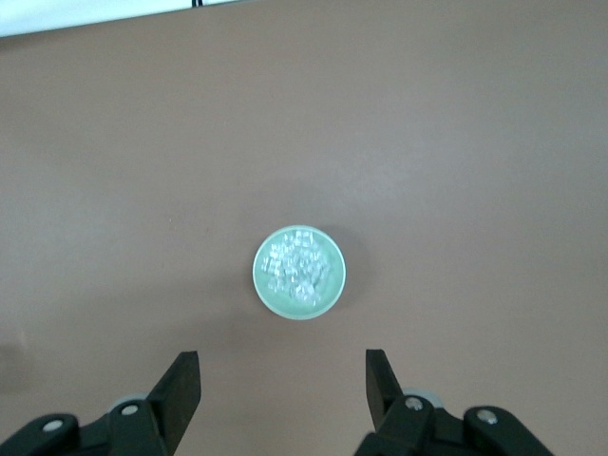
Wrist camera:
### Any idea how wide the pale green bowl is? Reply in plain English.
Maybe 13.6 cm.

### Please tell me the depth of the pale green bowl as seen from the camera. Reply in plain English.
Estimated at 55.3 cm.

